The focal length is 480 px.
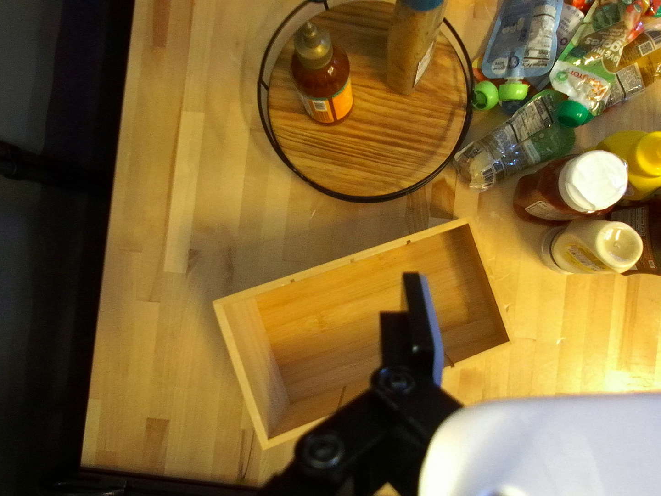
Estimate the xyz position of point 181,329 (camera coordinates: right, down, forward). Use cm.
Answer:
(-17.7, 9.7, 59.1)

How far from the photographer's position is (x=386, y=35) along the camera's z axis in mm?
554

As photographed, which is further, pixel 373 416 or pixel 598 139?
pixel 598 139

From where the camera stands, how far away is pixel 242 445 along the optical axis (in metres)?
0.578

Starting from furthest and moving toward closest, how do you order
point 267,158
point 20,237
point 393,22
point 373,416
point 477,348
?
point 20,237
point 267,158
point 477,348
point 393,22
point 373,416

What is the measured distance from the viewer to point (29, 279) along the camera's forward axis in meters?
0.698

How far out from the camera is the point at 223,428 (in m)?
0.581

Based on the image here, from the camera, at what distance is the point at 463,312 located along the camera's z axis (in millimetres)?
549

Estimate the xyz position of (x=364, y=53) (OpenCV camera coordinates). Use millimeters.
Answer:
(39, -223, 555)

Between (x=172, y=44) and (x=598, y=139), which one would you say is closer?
(x=598, y=139)

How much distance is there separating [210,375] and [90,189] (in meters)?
0.406

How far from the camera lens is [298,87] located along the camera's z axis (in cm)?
46.1

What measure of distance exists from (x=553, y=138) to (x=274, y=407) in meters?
0.427

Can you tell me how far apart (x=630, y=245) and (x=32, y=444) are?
0.815m

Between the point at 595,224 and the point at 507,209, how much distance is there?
0.438 feet

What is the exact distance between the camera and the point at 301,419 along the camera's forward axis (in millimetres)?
474

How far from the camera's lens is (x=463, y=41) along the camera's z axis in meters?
0.569

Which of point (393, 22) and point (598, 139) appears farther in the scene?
point (598, 139)

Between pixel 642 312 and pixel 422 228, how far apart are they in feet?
0.904

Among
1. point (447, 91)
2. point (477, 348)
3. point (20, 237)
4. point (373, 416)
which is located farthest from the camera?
point (20, 237)

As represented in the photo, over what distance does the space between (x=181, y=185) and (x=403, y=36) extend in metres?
0.320

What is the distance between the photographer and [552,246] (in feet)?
1.670

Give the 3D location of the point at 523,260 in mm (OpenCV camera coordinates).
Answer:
(228, 14, 553)
